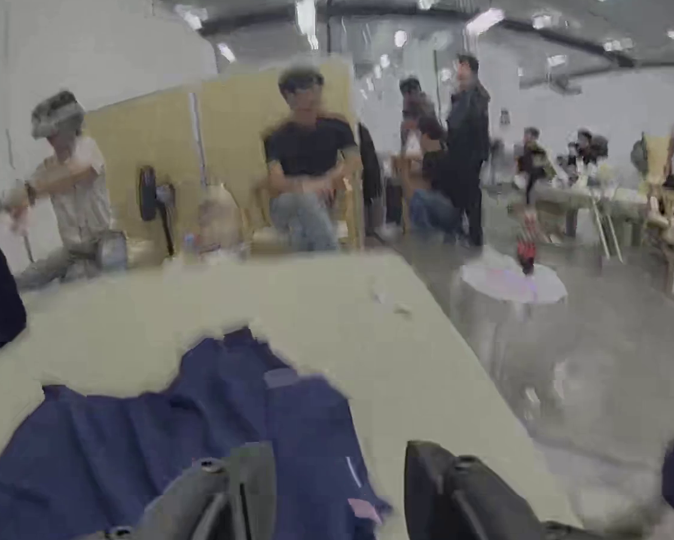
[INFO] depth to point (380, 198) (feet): 11.1
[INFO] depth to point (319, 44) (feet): 20.7
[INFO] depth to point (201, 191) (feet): 6.8
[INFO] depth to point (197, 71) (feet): 15.0
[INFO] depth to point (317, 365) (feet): 1.9
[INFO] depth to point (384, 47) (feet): 21.1
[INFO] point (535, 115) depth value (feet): 22.3
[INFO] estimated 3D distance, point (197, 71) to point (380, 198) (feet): 12.4
